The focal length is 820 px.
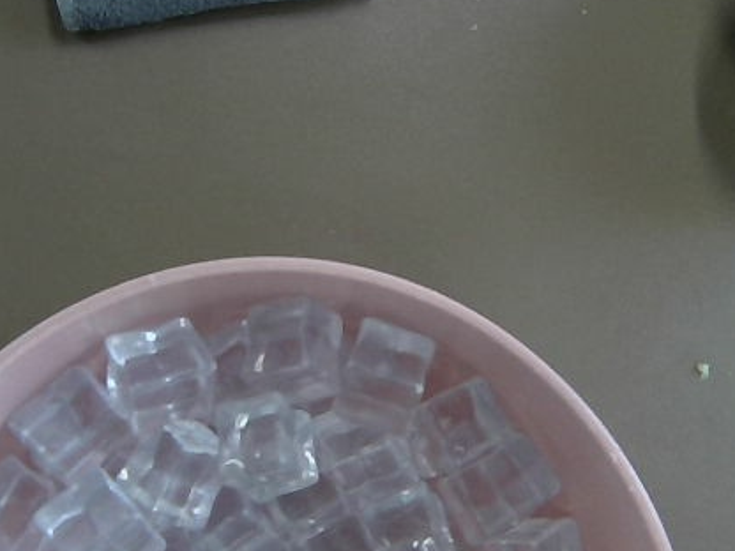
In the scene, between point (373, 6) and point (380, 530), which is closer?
point (380, 530)

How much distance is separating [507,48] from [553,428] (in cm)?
16.9

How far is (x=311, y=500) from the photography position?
242mm

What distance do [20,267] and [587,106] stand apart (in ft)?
0.736

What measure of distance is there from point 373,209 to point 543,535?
0.433 feet

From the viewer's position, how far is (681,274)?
1.053 ft

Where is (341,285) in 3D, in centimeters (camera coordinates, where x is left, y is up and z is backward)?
(0.7, -0.2, -21.0)

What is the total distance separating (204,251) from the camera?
0.977 feet

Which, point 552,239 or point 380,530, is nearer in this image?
point 380,530

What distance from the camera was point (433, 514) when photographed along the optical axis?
0.239m

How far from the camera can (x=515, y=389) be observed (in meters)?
0.220

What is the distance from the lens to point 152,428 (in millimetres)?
225

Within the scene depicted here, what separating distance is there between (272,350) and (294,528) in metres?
0.055

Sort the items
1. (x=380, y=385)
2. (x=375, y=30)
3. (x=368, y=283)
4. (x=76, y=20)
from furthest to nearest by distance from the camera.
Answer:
(x=375, y=30)
(x=76, y=20)
(x=380, y=385)
(x=368, y=283)

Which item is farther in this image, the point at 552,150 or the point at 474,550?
the point at 552,150

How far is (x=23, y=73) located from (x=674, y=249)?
0.843 ft

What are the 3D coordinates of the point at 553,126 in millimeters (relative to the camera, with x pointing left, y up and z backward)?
(-74, 59, -323)

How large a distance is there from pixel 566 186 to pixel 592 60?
0.054 m

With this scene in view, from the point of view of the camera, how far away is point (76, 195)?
0.964 ft

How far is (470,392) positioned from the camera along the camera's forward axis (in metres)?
0.226

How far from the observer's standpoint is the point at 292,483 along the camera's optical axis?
9.41 inches

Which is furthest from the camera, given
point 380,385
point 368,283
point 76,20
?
point 76,20

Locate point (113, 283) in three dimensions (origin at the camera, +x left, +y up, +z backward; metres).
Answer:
(0.091, -0.003, -0.292)
